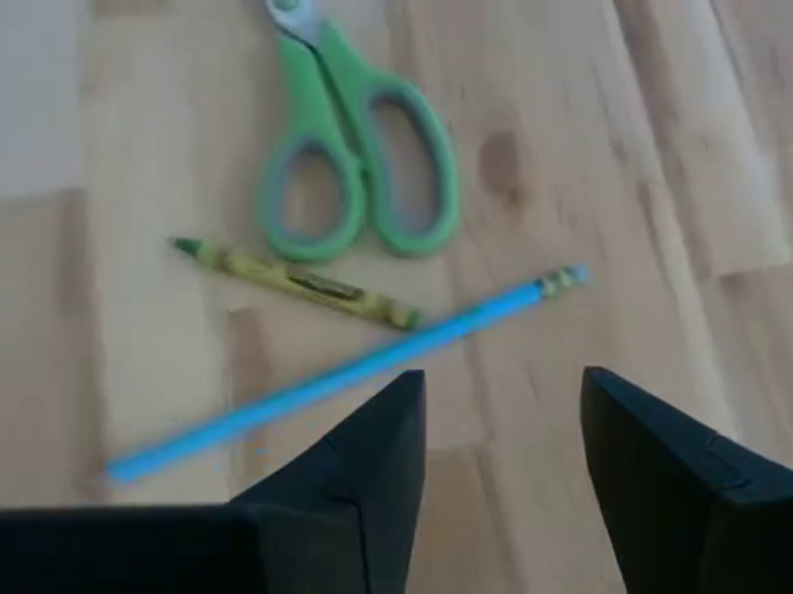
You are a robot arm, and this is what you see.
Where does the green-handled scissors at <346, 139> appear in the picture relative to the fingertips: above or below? The green-handled scissors at <346, 139> appears above the fingertips in the picture.
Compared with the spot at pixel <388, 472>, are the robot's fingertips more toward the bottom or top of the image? The robot's fingertips are nearer the top of the image than the spot at pixel <388, 472>.
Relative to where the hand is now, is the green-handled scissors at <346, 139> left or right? Left, I think.
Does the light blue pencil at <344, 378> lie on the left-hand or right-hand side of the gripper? Going by the photo, left.
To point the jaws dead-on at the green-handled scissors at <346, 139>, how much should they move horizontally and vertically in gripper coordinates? Shift 5.1 centimetres left and 4.0 centimetres up.
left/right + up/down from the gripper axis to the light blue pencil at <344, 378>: Go 4.8 centimetres left and 3.7 centimetres down.
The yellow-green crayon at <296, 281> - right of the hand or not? No
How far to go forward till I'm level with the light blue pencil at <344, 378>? Roughly 6.9 centimetres.
